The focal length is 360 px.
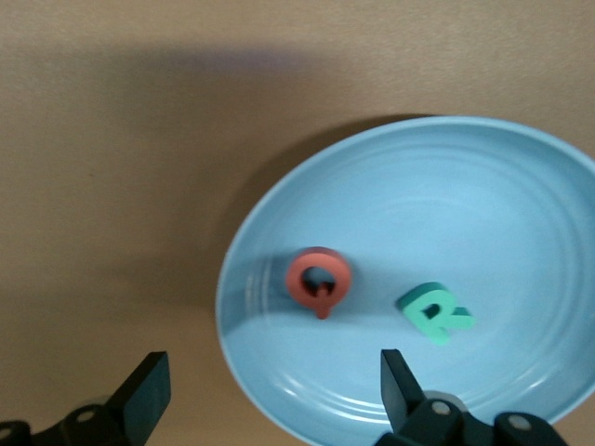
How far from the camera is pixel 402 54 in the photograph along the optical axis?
14.7 centimetres

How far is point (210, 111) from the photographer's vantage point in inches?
6.28

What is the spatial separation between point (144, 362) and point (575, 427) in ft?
0.85

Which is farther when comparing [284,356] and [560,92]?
[284,356]

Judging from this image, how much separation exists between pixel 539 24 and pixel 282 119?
10.9 cm

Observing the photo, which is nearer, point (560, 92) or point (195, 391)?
point (560, 92)

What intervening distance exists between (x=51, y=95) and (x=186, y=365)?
0.16 m

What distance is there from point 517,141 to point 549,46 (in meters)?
0.04

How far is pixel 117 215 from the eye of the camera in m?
0.18

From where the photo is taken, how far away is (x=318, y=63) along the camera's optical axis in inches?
5.91

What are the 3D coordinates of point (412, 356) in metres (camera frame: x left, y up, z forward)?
(-0.063, -0.074, 0.202)

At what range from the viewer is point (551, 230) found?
0.548 ft

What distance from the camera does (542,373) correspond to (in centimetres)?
19.1

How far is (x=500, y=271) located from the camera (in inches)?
7.07

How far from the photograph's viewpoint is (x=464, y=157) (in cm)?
15.5

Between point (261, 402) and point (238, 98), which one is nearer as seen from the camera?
point (238, 98)

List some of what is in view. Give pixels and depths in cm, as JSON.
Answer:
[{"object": "blue plate", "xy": [501, 195], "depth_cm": 16.3}]

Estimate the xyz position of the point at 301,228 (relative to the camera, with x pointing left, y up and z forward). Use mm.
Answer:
(-1, -2, 173)
